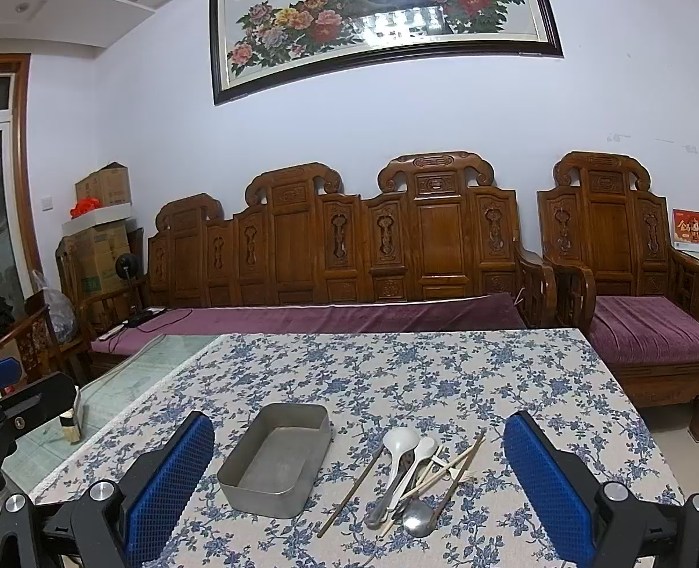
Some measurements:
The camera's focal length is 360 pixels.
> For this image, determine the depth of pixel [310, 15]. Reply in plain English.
It's 1.50 m away.
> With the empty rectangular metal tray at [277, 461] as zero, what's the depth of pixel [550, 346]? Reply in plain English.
Something like 0.25 m.
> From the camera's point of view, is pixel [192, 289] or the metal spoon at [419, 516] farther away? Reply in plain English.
Pixel [192, 289] lies farther out.
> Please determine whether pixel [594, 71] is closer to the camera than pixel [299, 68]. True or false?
true
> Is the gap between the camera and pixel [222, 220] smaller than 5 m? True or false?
true
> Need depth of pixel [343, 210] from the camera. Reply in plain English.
The camera is 1.68 m from pixel [343, 210].
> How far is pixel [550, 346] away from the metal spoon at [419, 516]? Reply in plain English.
The distance is about 0.58 m.
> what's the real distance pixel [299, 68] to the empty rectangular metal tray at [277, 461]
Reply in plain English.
Just about 1.77 m.
